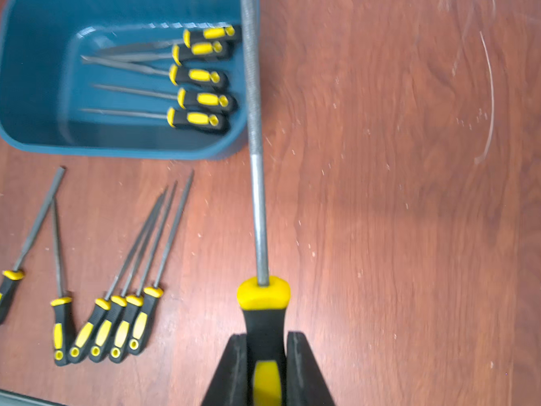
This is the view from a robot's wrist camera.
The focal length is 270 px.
Operator: The spot at pixel 63,122 — depth?
Robot: 30.2 centimeters
Operator: Find the real distance, not the image one, between the spot at pixel 396,7 and the spot at pixel 331,249.
Robot: 23.8 centimeters
Operator: what is distance between the spot at pixel 418,245 and the spot at pixel 63,122
Robot: 39.1 centimeters
Operator: How distant is the spot at pixel 308,245 from the spot at pixel 40,374?
Robot: 30.7 centimeters
Operator: From the camera, how far is the spot at pixel 79,29?
Robot: 30.2 centimeters
Operator: In this picture, how far from the camera is the spot at pixel 396,7?
Robot: 27.2 centimeters
